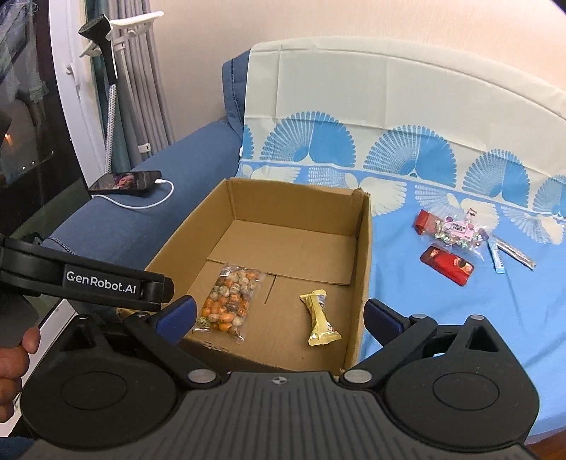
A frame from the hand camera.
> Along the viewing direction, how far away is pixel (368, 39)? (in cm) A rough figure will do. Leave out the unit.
56
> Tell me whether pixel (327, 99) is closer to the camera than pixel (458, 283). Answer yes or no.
no
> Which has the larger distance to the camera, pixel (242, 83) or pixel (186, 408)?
pixel (242, 83)
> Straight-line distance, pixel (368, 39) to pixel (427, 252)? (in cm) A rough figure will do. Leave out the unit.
59
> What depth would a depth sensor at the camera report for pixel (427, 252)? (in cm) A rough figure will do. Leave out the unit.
49
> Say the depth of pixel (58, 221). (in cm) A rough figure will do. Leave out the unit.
105
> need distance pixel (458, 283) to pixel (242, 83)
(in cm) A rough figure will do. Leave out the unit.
76
